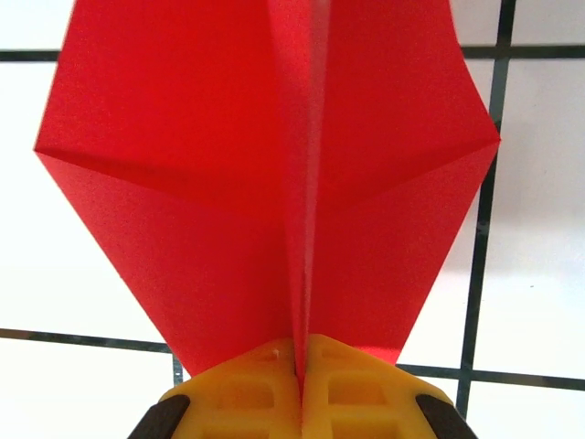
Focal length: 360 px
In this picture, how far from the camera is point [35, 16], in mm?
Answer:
116 mm.
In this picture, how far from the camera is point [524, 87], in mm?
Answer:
103 mm.
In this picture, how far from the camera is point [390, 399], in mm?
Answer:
62 mm.
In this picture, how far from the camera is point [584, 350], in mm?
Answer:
113 mm.
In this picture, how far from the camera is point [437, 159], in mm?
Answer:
87 mm.
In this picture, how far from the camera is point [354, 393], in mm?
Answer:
72 mm.
